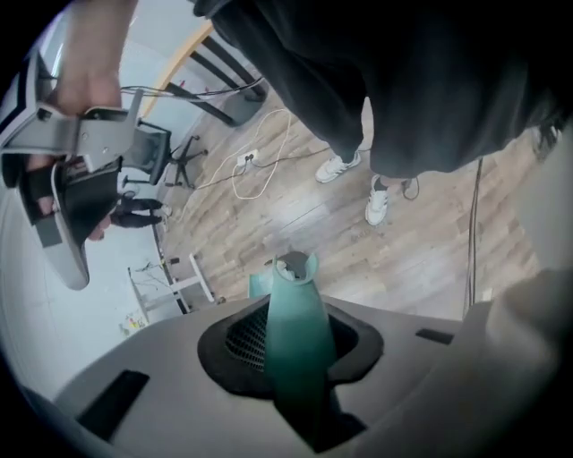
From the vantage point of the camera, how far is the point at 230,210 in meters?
1.104

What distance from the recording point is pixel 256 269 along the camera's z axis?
3.388 ft

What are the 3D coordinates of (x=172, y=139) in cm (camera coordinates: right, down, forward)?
(-159.5, -124.1, 134.1)

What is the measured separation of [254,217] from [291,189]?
13.82 inches

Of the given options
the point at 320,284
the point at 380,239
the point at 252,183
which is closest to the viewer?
the point at 380,239

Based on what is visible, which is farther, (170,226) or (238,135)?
(170,226)

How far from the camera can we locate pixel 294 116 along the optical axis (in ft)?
2.765

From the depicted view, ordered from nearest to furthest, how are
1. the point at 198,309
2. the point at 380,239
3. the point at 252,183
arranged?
1. the point at 380,239
2. the point at 252,183
3. the point at 198,309

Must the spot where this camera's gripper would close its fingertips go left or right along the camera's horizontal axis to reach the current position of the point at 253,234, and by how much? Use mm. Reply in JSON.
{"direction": "left", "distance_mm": 261}

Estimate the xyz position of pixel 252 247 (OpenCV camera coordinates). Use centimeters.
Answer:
(-26.5, 14.5, 103.0)

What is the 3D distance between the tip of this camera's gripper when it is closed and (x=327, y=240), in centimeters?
73.3

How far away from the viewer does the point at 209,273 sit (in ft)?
4.342

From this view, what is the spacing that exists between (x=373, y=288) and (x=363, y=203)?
1.712ft

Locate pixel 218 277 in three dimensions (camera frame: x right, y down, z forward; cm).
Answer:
(-69.4, 50.2, 125.4)

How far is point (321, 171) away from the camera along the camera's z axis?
2.478 ft

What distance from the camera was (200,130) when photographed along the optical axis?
129.7cm

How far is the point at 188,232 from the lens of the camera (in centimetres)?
144.2

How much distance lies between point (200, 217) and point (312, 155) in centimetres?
124.2

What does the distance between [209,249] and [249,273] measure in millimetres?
556

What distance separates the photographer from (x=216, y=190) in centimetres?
117.6

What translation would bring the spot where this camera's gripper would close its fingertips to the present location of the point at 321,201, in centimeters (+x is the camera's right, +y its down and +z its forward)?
(20.5, -21.9, 69.1)

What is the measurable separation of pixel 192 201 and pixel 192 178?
29.2 cm

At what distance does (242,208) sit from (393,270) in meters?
1.136

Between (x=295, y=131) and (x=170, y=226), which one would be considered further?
(x=170, y=226)

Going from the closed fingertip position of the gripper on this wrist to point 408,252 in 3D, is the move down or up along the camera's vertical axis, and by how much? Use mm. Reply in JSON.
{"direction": "down", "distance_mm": 84}

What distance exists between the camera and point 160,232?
192.4cm

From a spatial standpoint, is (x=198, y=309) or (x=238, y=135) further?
(x=198, y=309)
